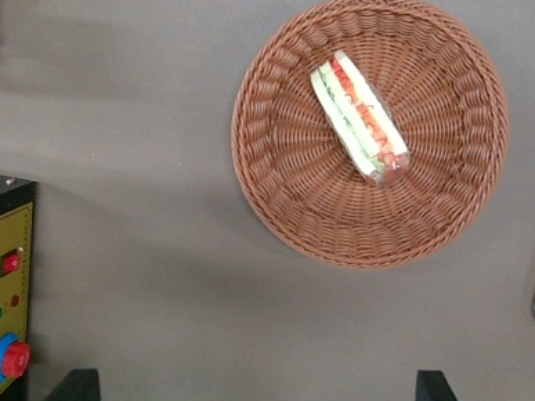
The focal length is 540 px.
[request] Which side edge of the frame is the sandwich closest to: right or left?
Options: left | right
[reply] right
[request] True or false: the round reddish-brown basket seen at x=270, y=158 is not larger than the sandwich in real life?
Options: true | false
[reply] false
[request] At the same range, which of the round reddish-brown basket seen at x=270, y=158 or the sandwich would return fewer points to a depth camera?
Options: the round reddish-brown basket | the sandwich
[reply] the sandwich
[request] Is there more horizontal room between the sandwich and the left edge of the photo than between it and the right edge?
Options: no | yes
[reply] yes
